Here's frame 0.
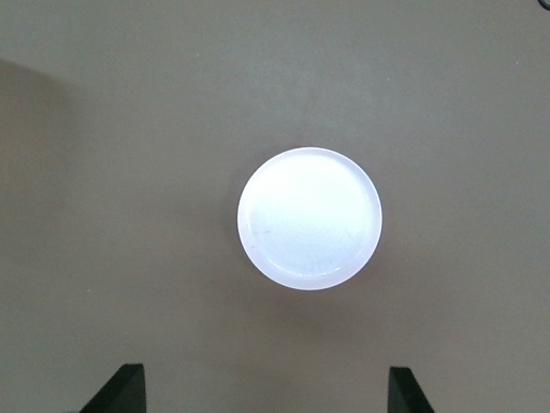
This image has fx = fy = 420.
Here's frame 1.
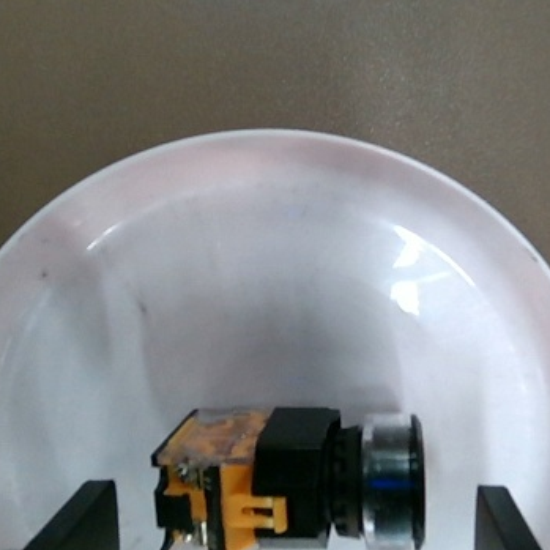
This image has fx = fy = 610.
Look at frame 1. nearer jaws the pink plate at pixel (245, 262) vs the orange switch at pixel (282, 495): orange switch
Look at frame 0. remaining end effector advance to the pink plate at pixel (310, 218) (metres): 0.386
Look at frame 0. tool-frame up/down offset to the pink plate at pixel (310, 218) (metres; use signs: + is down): -0.024
